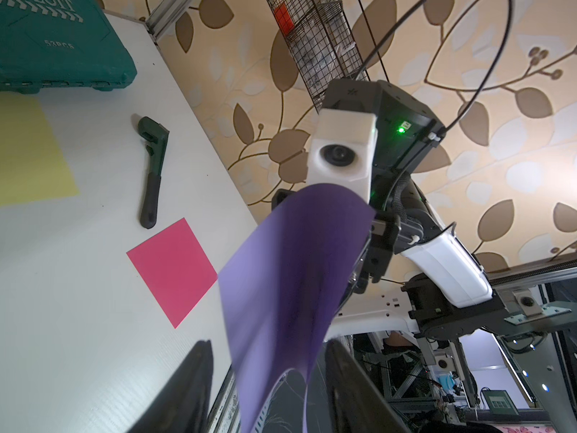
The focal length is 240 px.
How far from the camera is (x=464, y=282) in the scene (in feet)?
1.200

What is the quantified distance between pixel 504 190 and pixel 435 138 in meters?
0.542

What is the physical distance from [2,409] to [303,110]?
2.359 ft

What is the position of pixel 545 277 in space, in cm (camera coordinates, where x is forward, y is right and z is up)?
(66.6, 64.8, -14.5)

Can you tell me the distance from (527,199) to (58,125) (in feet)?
3.200

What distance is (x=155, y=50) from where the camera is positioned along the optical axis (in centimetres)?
59.7

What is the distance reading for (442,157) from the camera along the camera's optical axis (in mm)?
640

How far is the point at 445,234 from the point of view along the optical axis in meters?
0.325

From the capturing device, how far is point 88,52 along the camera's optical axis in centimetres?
36.5

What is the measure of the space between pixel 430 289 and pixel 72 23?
72.8cm

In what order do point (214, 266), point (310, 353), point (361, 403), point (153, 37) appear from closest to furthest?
1. point (361, 403)
2. point (310, 353)
3. point (214, 266)
4. point (153, 37)

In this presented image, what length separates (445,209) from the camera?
0.685m

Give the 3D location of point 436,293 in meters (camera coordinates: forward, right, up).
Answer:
(0.437, 0.253, -0.124)

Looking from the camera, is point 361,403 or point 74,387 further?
point 74,387

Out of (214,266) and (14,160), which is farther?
(214,266)

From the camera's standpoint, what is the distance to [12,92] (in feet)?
0.986

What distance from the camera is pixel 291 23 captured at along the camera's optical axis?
471mm

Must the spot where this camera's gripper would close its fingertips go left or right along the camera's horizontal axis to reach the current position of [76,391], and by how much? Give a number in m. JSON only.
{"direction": "left", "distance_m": 0.243}

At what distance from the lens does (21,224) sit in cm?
26.6

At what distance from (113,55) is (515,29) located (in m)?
0.778

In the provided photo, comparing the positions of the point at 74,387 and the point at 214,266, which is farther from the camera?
the point at 214,266

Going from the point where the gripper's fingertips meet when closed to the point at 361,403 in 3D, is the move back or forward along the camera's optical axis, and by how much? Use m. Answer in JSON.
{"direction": "back", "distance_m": 0.029}

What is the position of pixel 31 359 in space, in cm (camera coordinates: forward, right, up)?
(23.9, -28.0, -14.6)

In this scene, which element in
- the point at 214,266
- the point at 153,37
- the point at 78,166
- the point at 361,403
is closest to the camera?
the point at 361,403

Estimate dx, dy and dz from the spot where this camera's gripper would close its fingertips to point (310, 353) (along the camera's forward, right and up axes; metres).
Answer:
(0.020, 0.018, -0.010)

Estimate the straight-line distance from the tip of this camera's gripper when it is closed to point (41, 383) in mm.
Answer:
323

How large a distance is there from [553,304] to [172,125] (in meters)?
1.039
